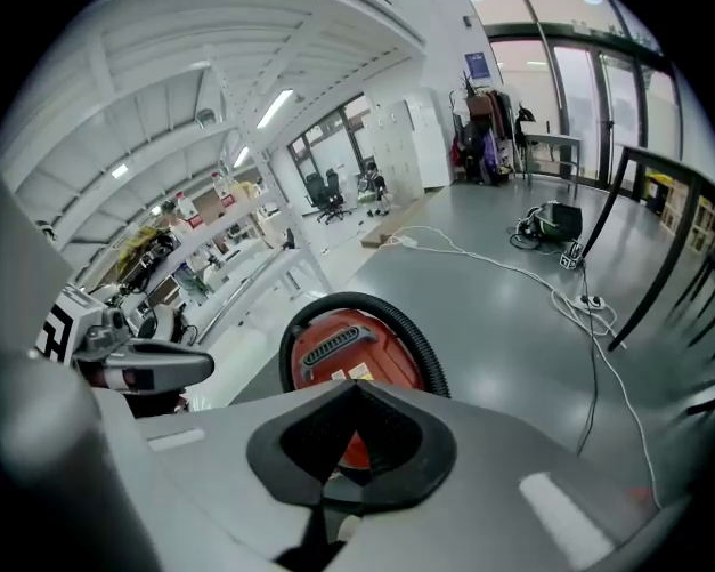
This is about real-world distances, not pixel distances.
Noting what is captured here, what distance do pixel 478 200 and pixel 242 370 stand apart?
287.4 cm

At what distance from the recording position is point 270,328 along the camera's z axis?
1343mm

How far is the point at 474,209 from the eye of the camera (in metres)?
1.518

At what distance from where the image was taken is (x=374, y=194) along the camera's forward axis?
286.4 cm

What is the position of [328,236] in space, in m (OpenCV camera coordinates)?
(-0.538, -0.930, 3.188)

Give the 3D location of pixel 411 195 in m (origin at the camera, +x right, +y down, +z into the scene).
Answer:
(1.045, -1.769, 3.100)

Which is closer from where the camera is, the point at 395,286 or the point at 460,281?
the point at 460,281

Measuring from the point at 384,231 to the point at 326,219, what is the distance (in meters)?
2.608

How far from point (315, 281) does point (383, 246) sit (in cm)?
73.8

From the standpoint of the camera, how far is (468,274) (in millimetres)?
901

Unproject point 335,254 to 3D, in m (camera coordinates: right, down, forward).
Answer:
(-0.313, -0.463, 2.469)

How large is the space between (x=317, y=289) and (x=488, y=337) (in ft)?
4.360

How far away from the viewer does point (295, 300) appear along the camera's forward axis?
4.994 feet

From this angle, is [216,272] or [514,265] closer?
[514,265]

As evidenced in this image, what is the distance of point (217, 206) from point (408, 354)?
6.139 meters

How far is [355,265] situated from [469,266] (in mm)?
1300

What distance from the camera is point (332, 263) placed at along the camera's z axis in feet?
7.507

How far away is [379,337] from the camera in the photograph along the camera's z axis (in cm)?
30.0

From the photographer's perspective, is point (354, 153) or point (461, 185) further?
point (354, 153)

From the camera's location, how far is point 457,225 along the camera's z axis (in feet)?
4.488

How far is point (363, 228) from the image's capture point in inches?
114.40

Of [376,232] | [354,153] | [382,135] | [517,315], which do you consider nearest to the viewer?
[517,315]

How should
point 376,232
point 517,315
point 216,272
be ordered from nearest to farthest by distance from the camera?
point 517,315, point 216,272, point 376,232
